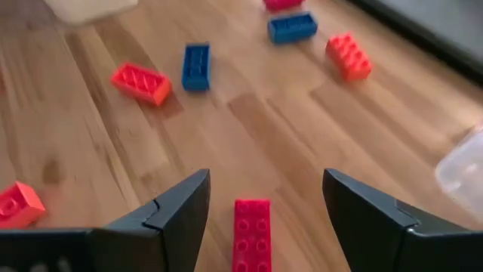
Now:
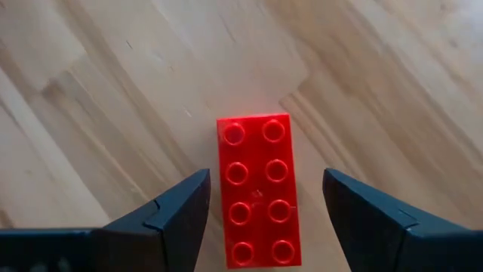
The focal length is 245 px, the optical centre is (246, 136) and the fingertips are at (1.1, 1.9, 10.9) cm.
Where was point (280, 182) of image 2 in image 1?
[263, 231]
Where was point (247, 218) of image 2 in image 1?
[246, 249]
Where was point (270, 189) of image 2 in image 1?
[258, 234]
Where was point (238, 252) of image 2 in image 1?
[239, 268]
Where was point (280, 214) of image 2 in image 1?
[265, 246]
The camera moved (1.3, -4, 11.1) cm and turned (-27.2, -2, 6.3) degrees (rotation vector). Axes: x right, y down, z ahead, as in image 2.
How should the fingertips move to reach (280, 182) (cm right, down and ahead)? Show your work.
Same point in image 1: (263, 231)
Lens distortion: small
With the camera's turn undone = (263, 231) rotated by (27.2, 2, -6.3) degrees = (274, 108)
Disparity in y = 108 - 182 = -74 px
Pixels from centre = 108 - 136 = -28 px
Depth = (focal length * move down - pixels from centre * move ahead) / disparity = (245 * (-4) - (-28) * 11.1) / (-74) = (-980 - (-310.8)) / (-74) = -669.2 / (-74) = 9.0 cm
Right of the camera = (x - centre x) * depth / focal length = (280 - 246) * 9.0 / 245 = 1.2 cm
Down from the camera = (y - centre y) * depth / focal length = (182 - 136) * 9.0 / 245 = 1.7 cm
From the fingertips = (right, down, depth) - fingertips = (1.2, 1.7, 9.0) - (1.1, 1.9, 10.9) = (0.1, -0.2, -1.9) cm
Between the fingers? yes
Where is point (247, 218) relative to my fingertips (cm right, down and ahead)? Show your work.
Same point in image 1: (246, 249)
Lens distortion: small
With the camera's turn undone = (246, 249) rotated by (27.2, 2, -6.3) degrees = (259, 125)
Disparity in y = 125 - 218 = -93 px
Pixels from centre = 125 - 136 = -11 px
Depth = (focal length * move down - pixels from centre * move ahead) / disparity = (245 * (-4) - (-11) * 11.1) / (-93) = (-980 - (-122.1)) / (-93) = -857.9 / (-93) = 9.2 cm
Right of the camera = (x - centre x) * depth / focal length = (247 - 246) * 9.2 / 245 = 0.0 cm
Down from the camera = (y - centre y) * depth / focal length = (218 - 136) * 9.2 / 245 = 3.1 cm
From the fingertips = (right, down, depth) - fingertips = (0.0, 3.1, 9.2) - (1.1, 1.9, 10.9) = (-1.1, 1.2, -1.7) cm
Between the fingers? yes
